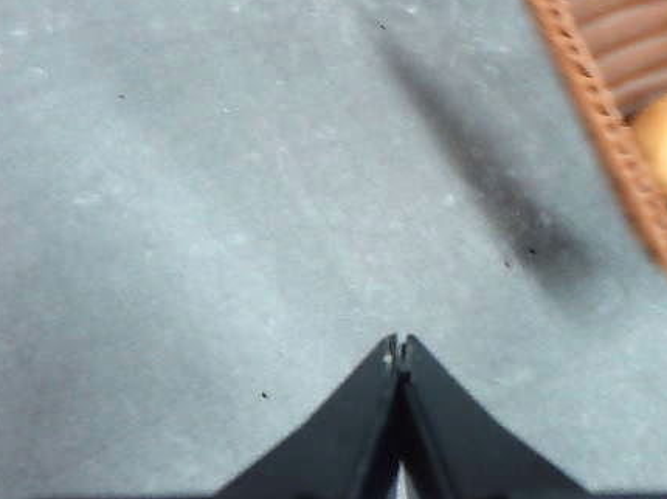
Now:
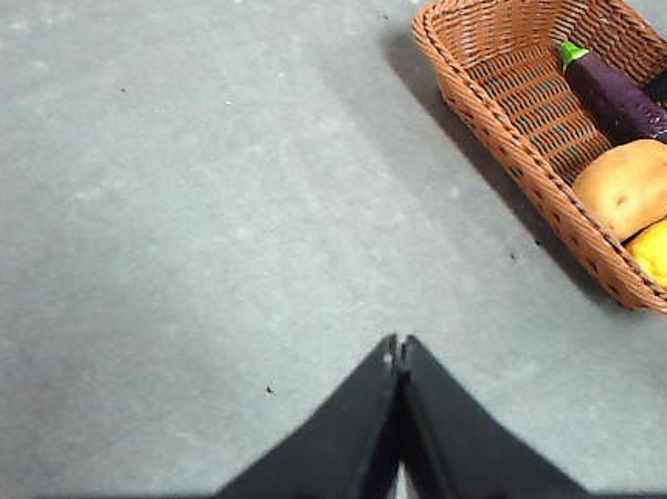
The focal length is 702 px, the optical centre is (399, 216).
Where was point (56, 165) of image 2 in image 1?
[55, 170]
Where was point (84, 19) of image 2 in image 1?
[84, 26]
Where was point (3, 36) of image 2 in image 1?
[3, 42]
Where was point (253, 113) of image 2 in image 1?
[251, 121]
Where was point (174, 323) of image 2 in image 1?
[171, 327]
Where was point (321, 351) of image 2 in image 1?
[317, 356]
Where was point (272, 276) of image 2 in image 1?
[269, 282]
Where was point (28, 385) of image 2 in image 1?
[25, 388]
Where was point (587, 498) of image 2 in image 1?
on the gripper
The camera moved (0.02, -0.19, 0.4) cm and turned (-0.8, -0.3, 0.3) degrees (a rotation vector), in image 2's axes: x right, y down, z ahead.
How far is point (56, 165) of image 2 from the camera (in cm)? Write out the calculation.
Same point in image 1: (55, 170)
Lens distortion: small
Without the rotation = (55, 170) rotated by (0.8, 0.3, -0.3) degrees = (59, 162)
Parallax in x = 59 - 56 = 3 px, too small to triangulate
Depth ≈ 44.9 cm
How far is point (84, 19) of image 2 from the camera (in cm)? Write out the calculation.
Same point in image 1: (84, 26)
Lens distortion: small
Without the rotation = (84, 26) rotated by (0.8, 0.3, -0.3) degrees = (86, 18)
Parallax in x = 86 - 84 = 2 px, too small to triangulate
Depth ≈ 52.3 cm
